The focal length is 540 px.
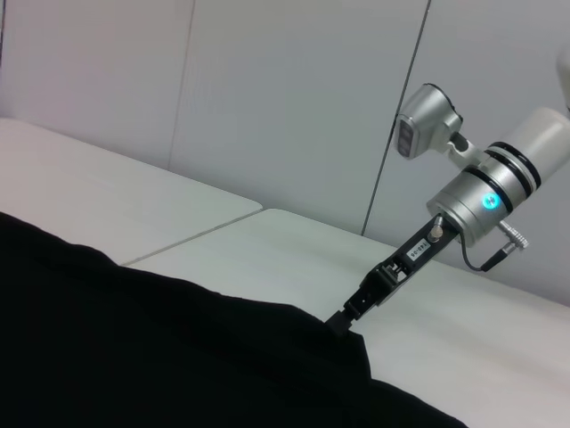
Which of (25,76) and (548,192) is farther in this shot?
(25,76)

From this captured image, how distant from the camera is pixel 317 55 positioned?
0.87m

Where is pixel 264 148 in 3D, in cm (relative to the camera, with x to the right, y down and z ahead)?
(-2.5, -11.8, 93.6)

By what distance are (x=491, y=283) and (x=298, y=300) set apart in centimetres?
36.1

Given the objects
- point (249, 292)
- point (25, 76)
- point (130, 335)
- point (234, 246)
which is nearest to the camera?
point (130, 335)

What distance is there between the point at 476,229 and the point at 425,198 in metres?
0.38

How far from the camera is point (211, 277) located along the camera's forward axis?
597mm

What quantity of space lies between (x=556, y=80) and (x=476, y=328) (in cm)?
38.4

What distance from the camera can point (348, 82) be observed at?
34.08 inches

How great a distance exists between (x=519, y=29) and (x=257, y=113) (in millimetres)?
415

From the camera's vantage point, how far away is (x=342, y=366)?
46.3 centimetres

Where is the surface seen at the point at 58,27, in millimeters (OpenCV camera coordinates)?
(-410, -352, 1016)

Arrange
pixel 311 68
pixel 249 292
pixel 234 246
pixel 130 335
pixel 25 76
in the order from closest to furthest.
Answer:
pixel 130 335, pixel 249 292, pixel 234 246, pixel 311 68, pixel 25 76

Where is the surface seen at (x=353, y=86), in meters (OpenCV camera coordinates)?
(0.117, -0.207, 0.865)

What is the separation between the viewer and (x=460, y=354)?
0.56m

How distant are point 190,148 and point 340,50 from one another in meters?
0.32

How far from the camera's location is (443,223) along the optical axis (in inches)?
19.45

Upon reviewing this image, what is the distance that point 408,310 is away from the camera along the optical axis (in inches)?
25.08

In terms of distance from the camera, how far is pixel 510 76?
0.79 metres

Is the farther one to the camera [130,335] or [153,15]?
[153,15]

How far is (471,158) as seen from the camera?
518 millimetres

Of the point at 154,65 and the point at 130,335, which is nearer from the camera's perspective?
the point at 130,335

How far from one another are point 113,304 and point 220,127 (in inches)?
20.66
